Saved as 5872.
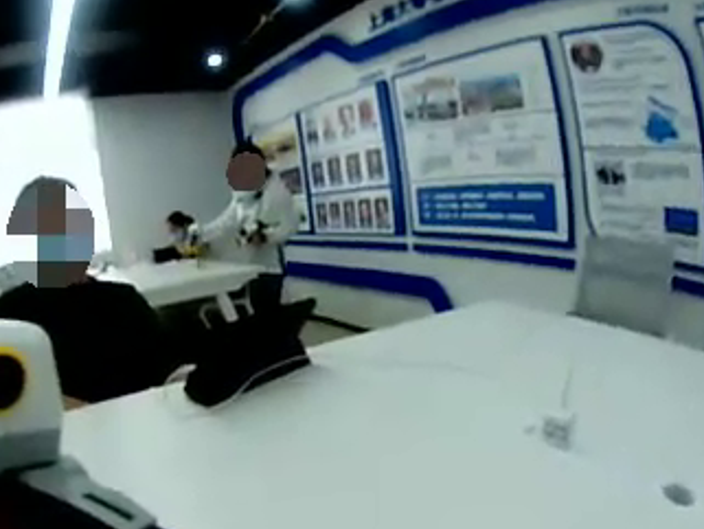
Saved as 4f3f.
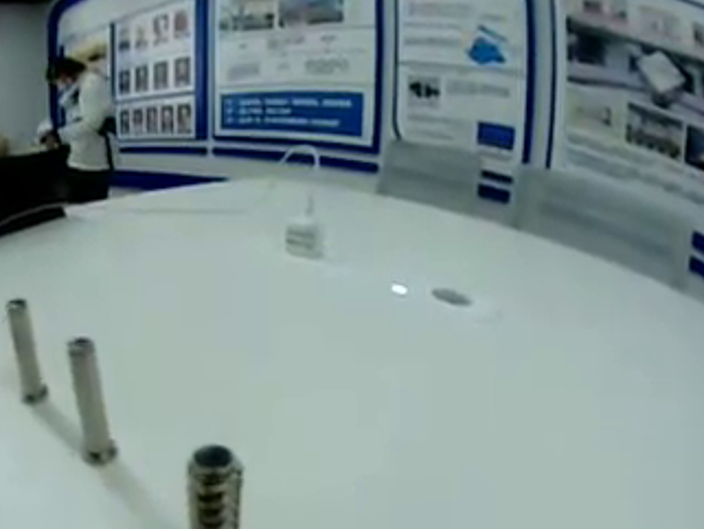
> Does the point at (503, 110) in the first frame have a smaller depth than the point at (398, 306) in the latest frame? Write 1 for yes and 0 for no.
0
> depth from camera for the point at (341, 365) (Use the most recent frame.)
approximately 0.29 meters
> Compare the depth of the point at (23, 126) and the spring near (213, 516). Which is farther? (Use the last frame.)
the point at (23, 126)
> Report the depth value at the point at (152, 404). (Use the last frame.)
approximately 0.21 meters
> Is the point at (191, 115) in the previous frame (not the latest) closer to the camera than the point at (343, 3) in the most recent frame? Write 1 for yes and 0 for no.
0
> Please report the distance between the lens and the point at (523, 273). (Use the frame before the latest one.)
approximately 2.48 meters
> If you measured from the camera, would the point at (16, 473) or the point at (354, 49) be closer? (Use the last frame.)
the point at (16, 473)
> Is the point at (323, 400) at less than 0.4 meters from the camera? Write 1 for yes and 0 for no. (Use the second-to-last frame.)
0
